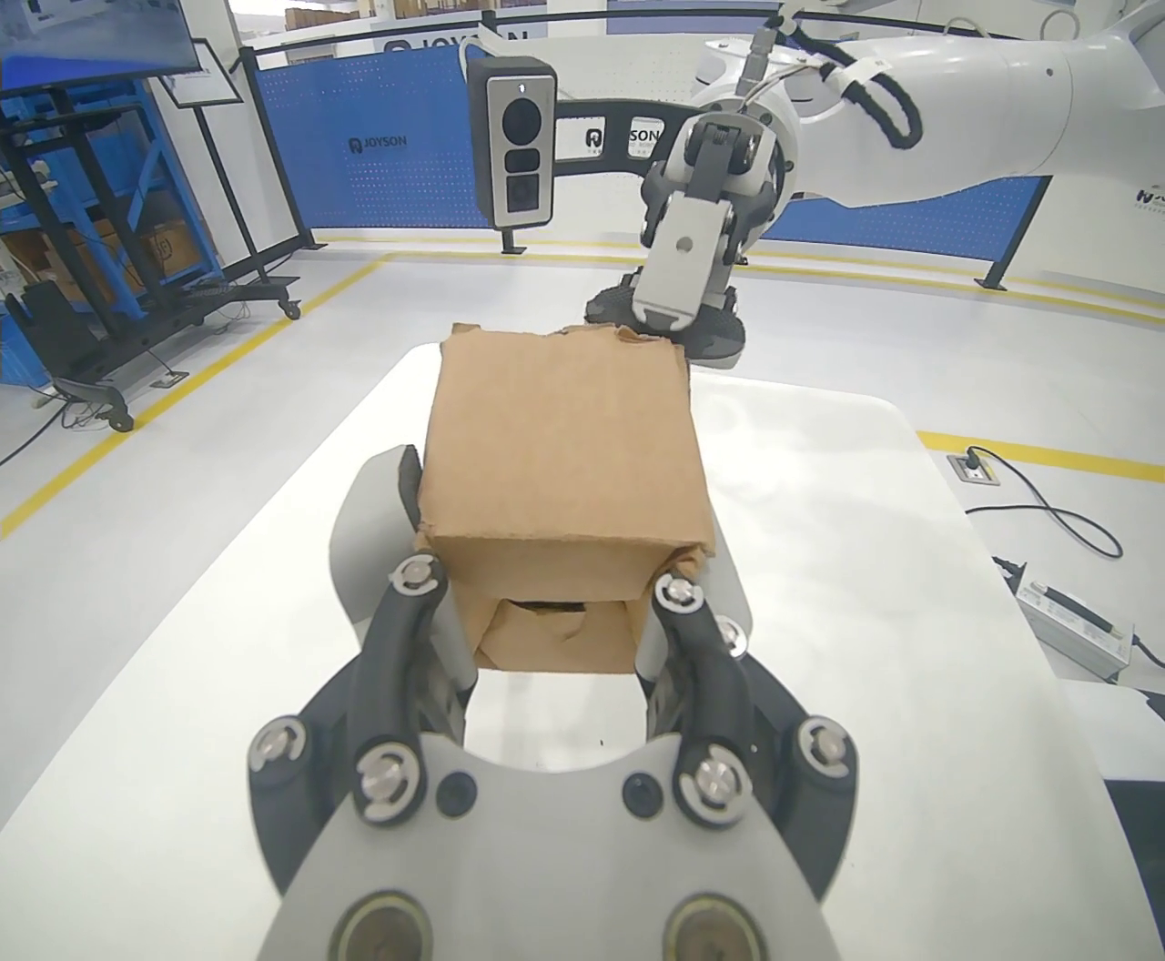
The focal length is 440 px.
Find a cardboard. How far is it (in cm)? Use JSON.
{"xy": [564, 485], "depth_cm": 10.0}
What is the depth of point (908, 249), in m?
2.331
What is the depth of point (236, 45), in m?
2.202
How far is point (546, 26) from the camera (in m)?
2.005
